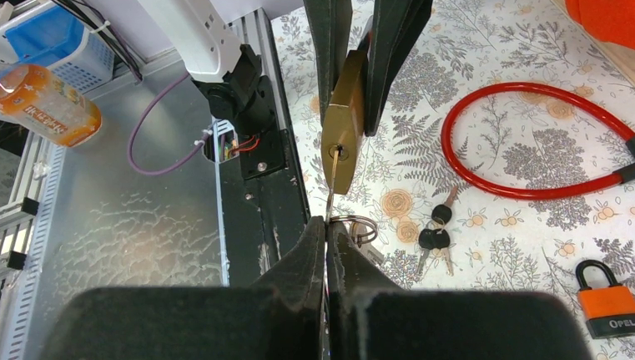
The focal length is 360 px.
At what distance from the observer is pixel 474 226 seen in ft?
1.361

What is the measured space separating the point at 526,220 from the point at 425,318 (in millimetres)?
433

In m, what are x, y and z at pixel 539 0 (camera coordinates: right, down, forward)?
(0.338, -0.273, 0.532)

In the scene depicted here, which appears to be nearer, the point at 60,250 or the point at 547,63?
the point at 547,63

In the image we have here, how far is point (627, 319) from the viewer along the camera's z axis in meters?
0.311

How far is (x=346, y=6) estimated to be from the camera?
0.175 m

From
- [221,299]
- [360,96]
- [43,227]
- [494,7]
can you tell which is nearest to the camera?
[221,299]

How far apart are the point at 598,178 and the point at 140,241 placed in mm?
622

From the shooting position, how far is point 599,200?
38.3 centimetres

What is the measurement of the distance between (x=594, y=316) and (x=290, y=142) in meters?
0.430

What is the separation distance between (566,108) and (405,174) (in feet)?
0.710

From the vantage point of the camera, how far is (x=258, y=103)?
54.6 centimetres

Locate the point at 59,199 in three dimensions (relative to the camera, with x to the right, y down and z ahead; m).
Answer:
(-0.479, 0.036, 0.681)

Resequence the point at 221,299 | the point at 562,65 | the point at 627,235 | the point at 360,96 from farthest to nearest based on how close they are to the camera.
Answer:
the point at 562,65 → the point at 627,235 → the point at 360,96 → the point at 221,299

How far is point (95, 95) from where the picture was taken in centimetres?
79.5

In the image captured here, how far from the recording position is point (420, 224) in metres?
0.437

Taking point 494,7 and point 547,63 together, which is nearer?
point 547,63

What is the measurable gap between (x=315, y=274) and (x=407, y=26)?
4.81 inches

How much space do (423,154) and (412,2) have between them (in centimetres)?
34.6

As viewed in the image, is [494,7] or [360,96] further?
[494,7]

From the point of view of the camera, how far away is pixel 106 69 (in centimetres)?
79.2

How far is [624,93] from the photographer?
427mm

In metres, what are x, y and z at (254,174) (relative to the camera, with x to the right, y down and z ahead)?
(-0.093, -0.009, 0.547)
